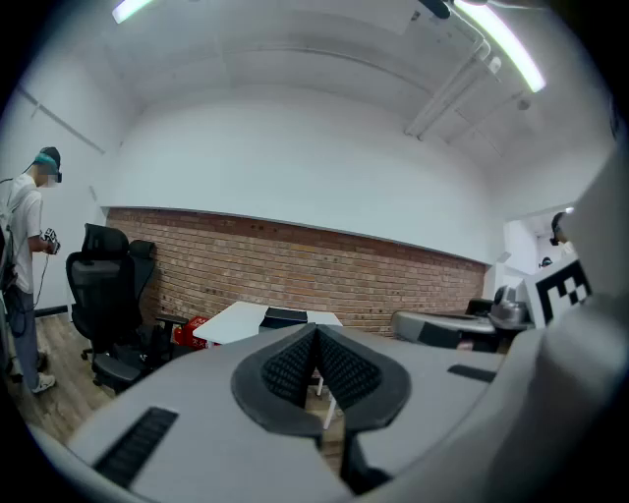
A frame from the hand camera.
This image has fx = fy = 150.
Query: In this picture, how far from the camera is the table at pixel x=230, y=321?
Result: Approximately 71.1 cm
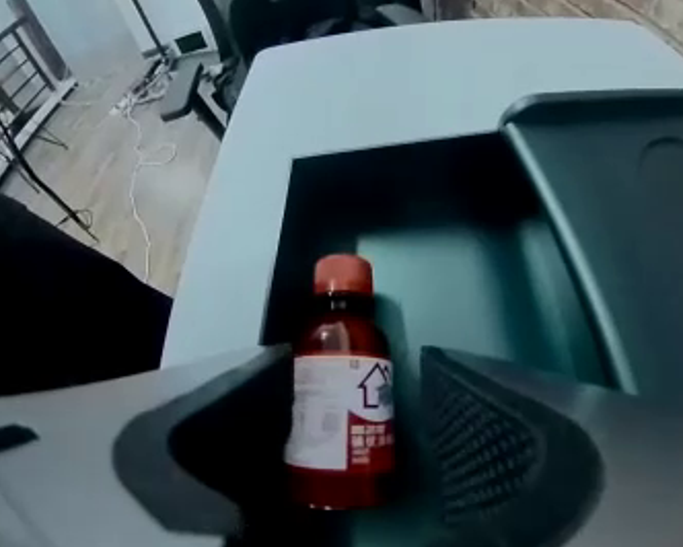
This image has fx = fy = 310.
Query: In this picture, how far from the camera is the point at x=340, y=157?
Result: Approximately 16.0 cm
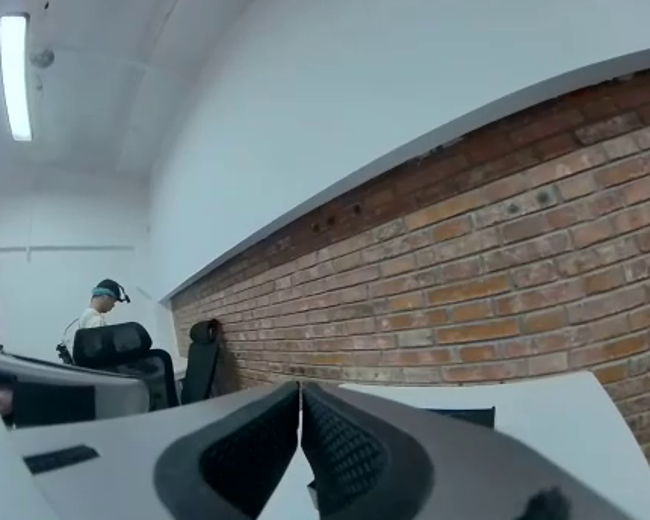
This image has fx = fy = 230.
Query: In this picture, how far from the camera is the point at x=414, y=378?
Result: Approximately 65.6 cm
